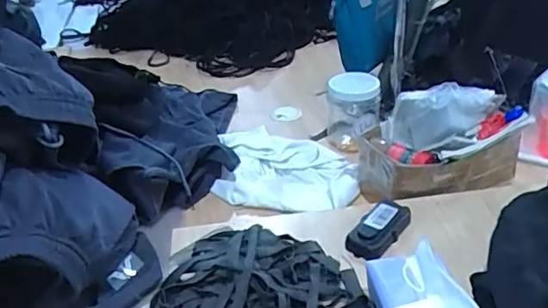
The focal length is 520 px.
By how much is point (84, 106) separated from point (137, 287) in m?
0.246

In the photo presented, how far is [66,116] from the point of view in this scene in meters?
0.622

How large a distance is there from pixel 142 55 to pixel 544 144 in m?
1.105

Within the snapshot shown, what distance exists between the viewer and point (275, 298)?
1.902 feet

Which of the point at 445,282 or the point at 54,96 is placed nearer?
the point at 445,282

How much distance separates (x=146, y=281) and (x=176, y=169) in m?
0.207

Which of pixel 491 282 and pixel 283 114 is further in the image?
pixel 283 114

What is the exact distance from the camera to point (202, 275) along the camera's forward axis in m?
0.605

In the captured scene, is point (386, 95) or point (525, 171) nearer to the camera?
point (525, 171)

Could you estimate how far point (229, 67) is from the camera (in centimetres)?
131.6

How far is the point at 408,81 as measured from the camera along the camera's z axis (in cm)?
110.6

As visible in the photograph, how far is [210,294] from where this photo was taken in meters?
0.595

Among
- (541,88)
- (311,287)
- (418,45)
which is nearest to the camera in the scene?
(311,287)

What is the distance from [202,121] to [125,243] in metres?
0.333

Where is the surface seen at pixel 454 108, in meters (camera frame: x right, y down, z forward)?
(0.273, -0.068, 0.780)

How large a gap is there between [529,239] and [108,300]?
0.504 meters

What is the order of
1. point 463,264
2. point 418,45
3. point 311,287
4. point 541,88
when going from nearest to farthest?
point 311,287 < point 463,264 < point 541,88 < point 418,45

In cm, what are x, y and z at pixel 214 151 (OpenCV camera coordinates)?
(-9.7, -0.4, 84.9)

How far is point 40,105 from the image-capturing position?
24.06 inches

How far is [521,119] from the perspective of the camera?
2.428 ft

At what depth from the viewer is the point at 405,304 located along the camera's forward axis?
52.7 cm

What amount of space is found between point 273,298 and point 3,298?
1.119ft

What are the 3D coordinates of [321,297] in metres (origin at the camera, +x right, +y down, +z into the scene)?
(0.055, 0.164, 0.588)
